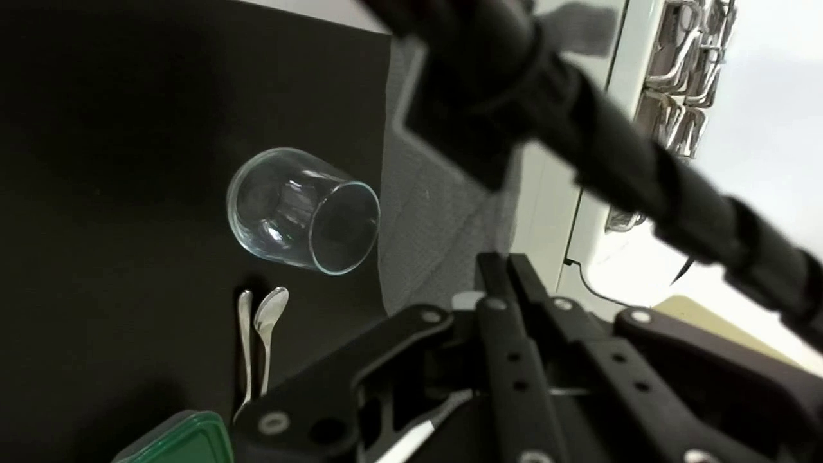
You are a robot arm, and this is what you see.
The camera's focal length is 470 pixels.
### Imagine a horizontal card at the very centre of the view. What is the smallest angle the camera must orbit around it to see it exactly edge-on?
33°.

